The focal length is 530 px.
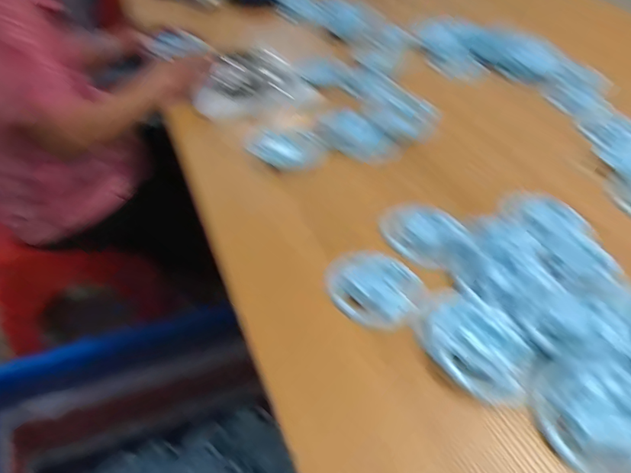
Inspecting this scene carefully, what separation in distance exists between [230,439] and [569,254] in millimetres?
777

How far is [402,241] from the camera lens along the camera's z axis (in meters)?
0.657

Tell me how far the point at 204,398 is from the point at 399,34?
855 millimetres

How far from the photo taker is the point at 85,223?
96.9 cm

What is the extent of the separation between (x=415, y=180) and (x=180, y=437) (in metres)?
0.710

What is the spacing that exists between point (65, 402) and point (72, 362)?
0.294 ft

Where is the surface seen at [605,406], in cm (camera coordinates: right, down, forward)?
(25.4, 14.8, 47.5)

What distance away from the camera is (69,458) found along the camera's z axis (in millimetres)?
987

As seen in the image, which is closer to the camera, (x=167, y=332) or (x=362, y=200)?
(x=362, y=200)

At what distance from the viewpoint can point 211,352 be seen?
994 millimetres

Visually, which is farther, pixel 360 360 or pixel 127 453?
pixel 127 453

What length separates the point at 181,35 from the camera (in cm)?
102.2

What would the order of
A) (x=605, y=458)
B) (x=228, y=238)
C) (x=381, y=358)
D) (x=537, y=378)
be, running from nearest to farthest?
(x=605, y=458)
(x=537, y=378)
(x=381, y=358)
(x=228, y=238)

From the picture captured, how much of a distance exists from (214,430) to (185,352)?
0.228 metres

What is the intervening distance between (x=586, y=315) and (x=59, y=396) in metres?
0.836

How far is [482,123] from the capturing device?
0.827 metres

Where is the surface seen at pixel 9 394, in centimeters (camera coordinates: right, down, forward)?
(-50.8, 26.2, 87.7)

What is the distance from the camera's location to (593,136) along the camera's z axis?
2.744ft

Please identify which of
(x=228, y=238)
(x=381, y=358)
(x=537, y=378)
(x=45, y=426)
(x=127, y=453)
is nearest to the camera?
(x=537, y=378)

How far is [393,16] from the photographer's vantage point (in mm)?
1754

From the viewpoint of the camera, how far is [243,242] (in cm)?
70.6

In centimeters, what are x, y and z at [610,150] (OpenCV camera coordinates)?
(45.3, -13.3, 82.1)

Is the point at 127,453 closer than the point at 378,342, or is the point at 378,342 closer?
the point at 378,342
